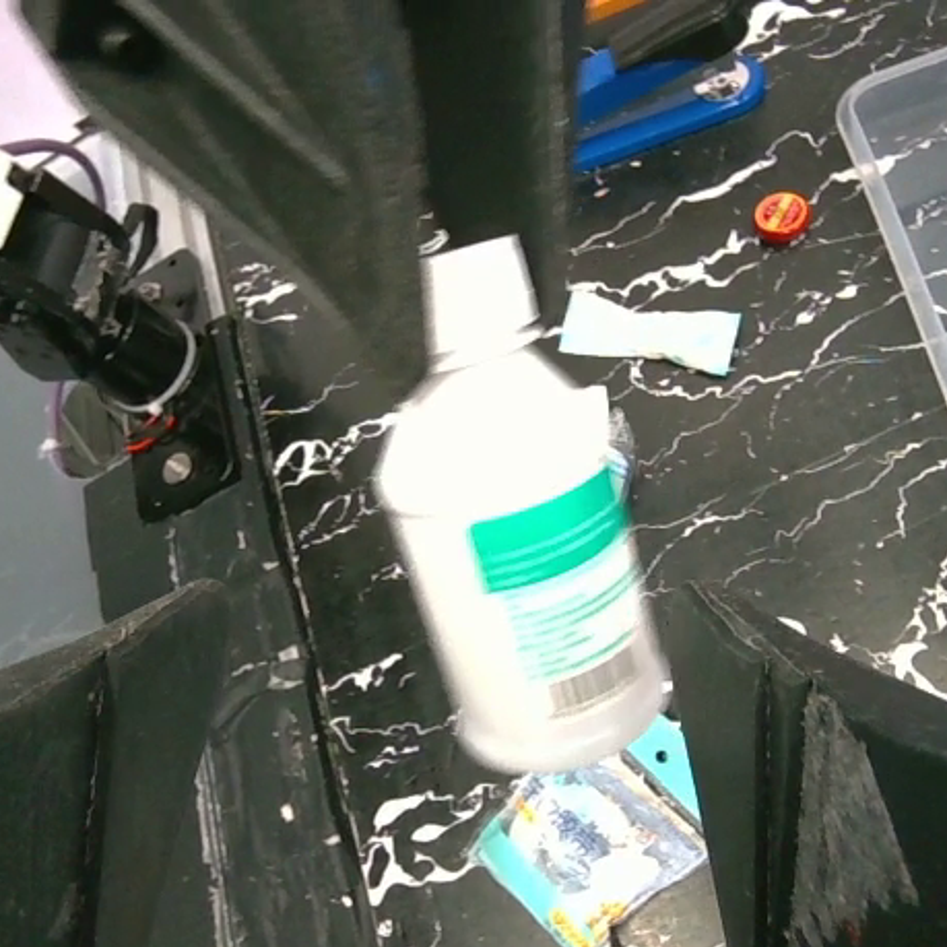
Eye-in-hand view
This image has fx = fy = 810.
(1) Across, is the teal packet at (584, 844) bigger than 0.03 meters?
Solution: yes
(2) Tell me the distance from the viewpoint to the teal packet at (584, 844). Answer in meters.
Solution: It's roughly 0.310 meters from the lens.
